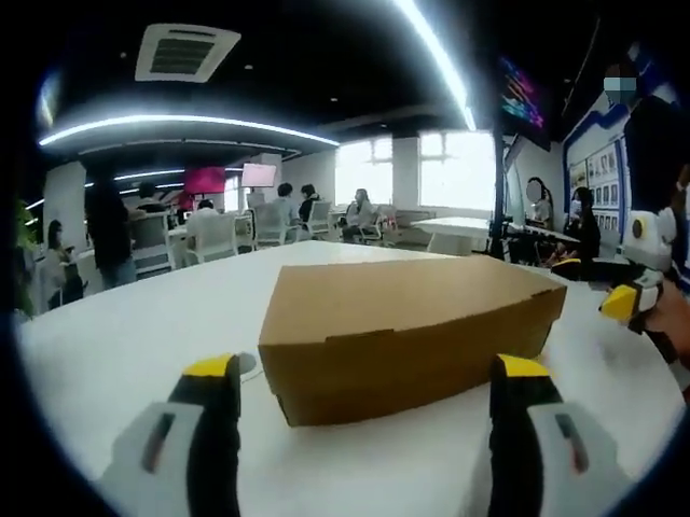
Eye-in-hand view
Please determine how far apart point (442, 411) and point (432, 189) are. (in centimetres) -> 492.4cm.
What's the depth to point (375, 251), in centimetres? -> 80.6cm.
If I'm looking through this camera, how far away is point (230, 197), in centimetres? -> 479.3cm.
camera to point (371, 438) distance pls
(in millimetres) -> 137mm.
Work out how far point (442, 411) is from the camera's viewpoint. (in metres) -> 0.159m.
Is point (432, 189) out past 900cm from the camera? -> No.
